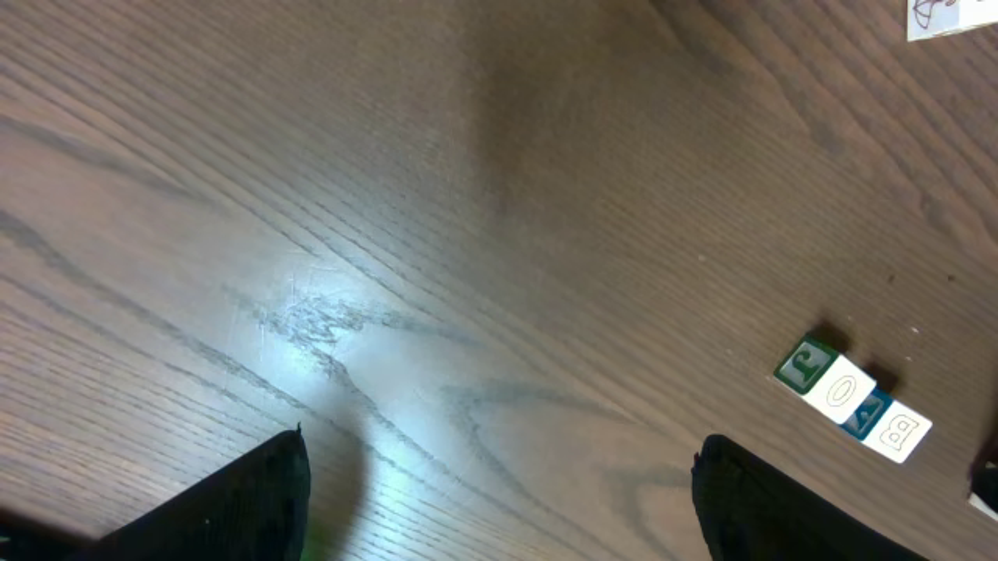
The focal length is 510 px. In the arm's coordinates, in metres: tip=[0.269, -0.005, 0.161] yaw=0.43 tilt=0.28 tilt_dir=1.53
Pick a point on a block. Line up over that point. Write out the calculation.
Block: pixel (898, 430)
Going straight down, the gripper lands at: (457, 279)
Offset right in the picture ~ 0.239 m
Offset up in the picture ~ -0.082 m
Picture right, in the arm's axes = (cos(yaw), sin(yaw)) = (cos(0.43), sin(0.43)) = (0.909, 0.417)
Picture up, in the arm's axes = (-sin(yaw), cos(yaw)) = (-0.417, 0.909)
Move = offset right * picture right + offset up * picture up = 0.239 * (0.909, 0.417) + (-0.082) * (-0.417, 0.909) = (0.251, 0.025) m
New position = tip + move = (0.269, -0.005) + (0.251, 0.025) = (0.520, 0.020) m
Length of the move = sqrt(0.251**2 + 0.025**2) = 0.252 m
Lined up before moving (within 0.02 m)? 0.252 >= 0.02, so no
